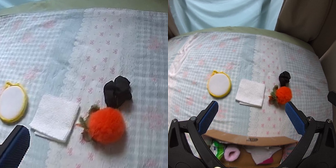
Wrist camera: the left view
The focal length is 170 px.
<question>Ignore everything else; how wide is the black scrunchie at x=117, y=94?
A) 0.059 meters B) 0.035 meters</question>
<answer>A</answer>
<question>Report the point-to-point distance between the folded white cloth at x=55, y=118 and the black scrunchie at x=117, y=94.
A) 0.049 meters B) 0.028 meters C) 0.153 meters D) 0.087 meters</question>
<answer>C</answer>
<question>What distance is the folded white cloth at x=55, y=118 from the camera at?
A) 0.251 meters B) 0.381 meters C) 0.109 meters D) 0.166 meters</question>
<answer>B</answer>
